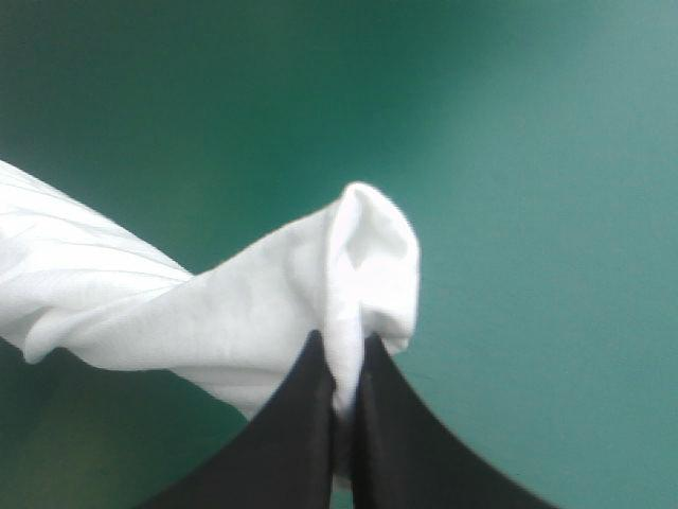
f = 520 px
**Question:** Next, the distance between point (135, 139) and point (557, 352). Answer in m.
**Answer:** Straight line: 0.388 m.

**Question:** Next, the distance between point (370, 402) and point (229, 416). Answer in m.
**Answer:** Straight line: 0.272 m.

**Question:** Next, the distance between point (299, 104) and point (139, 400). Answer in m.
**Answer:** Straight line: 0.277 m.

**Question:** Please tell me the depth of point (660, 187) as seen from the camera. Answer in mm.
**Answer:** The depth is 381 mm.

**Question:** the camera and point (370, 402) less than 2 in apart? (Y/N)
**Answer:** N

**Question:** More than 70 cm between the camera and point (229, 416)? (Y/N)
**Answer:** N

